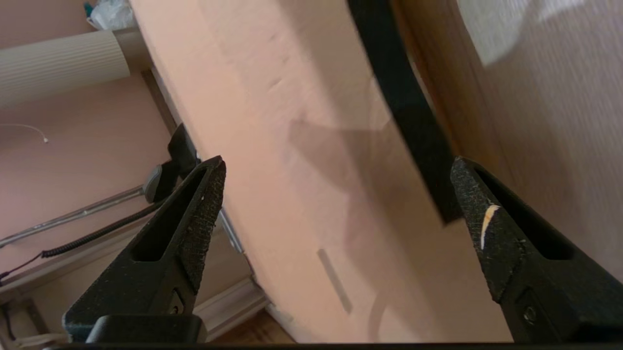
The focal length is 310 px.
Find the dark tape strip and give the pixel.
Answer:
(403, 107)

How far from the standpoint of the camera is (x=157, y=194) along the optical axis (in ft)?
4.279
